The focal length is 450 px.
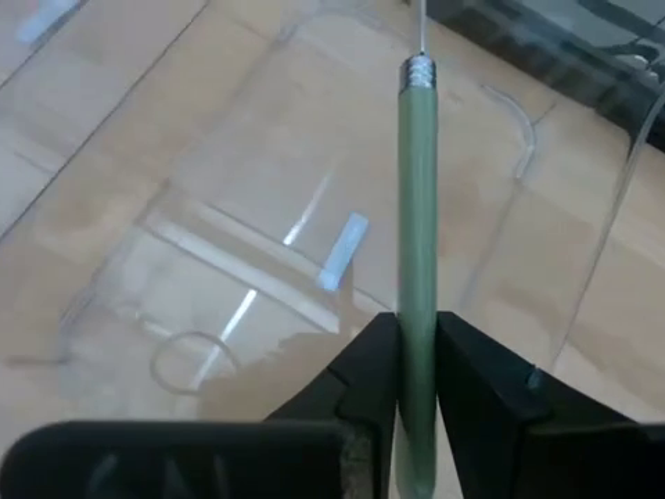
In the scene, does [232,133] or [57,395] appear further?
[232,133]

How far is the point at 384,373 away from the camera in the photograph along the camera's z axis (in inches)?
2.82

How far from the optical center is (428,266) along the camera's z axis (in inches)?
3.77

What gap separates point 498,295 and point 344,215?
8.0 cm

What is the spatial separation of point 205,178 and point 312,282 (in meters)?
0.07

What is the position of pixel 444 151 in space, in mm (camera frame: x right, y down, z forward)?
(55, -48, 217)

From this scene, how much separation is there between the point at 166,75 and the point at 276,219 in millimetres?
90

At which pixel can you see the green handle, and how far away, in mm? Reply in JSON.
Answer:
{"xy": [419, 300], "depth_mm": 95}

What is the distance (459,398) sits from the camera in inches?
3.25

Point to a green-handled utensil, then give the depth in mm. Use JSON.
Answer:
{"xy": [419, 194], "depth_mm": 98}

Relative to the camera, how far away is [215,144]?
214mm

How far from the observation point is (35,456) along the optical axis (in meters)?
0.04

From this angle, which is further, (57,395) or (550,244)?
(550,244)

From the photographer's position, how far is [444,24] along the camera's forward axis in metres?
0.23

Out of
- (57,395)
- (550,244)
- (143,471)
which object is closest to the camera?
(143,471)

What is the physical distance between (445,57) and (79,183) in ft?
0.61

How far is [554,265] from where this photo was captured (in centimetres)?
20.5

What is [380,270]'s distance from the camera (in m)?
0.20

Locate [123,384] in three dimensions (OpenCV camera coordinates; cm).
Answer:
(-8.4, 5.5, 18.8)
